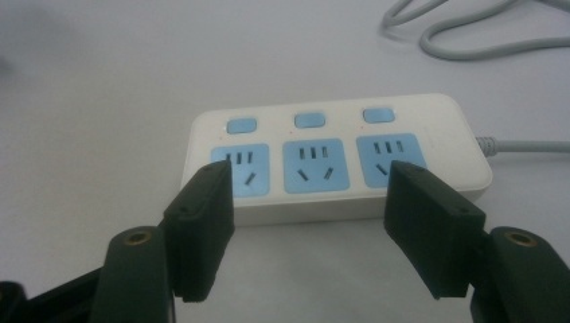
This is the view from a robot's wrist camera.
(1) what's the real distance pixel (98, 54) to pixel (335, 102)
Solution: 9.5 in
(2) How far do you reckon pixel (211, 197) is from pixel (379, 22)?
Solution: 10.7 in
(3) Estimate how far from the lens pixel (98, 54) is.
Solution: 11.1 in
